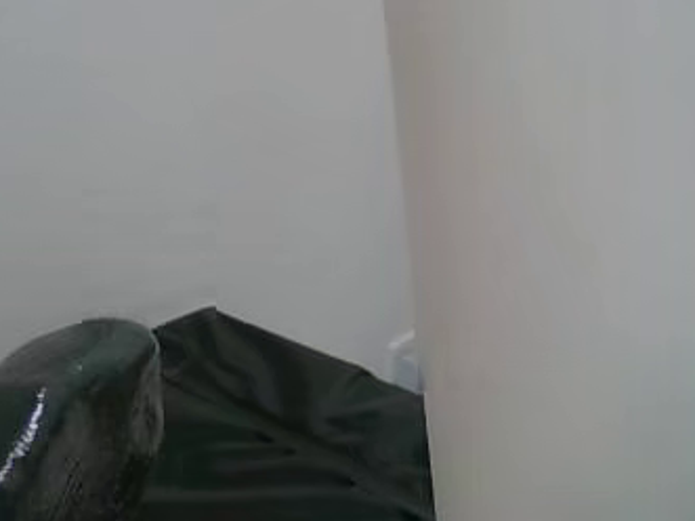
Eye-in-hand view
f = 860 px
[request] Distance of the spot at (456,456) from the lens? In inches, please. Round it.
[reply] About 3 inches.
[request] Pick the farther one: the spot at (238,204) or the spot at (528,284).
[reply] The farther one is the spot at (238,204).
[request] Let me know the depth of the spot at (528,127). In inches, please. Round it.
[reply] I'd estimate 3 inches.
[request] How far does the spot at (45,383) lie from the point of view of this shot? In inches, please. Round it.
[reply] The spot at (45,383) sits about 3 inches away.
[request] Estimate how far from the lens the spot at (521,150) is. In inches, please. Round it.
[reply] It's about 3 inches away.
